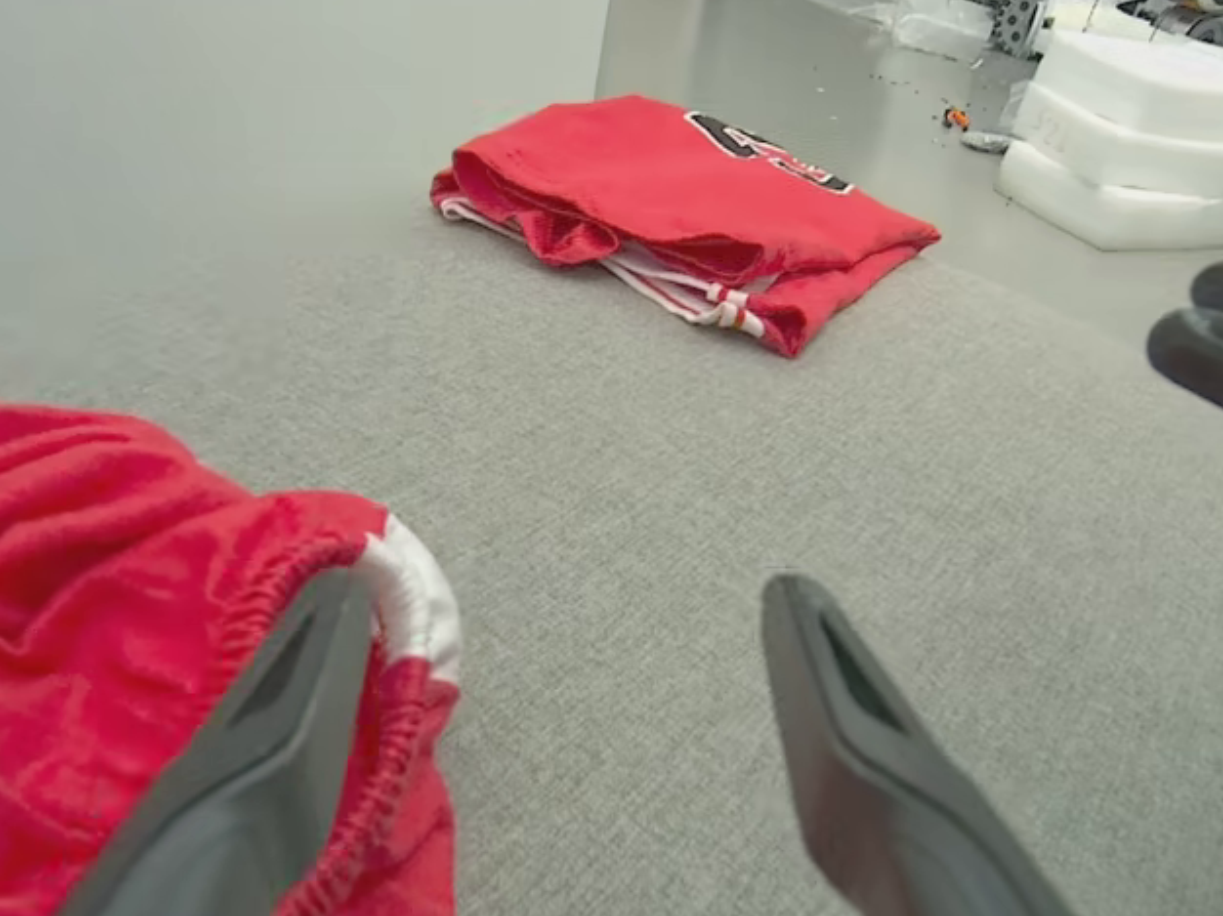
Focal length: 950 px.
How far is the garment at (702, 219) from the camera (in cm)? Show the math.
Actual size: about 17.8 cm
Endpoints: (491, 133), (869, 287)
Apparent size = sqrt((869 - 491)^2 + (287 - 133)^2) = 408 px
Depth = focal length * actual size / apparent size = 950 * 17.8 / 408 = 41.4 cm
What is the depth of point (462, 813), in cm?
18.7
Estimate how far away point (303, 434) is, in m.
0.274
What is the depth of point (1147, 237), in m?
1.651
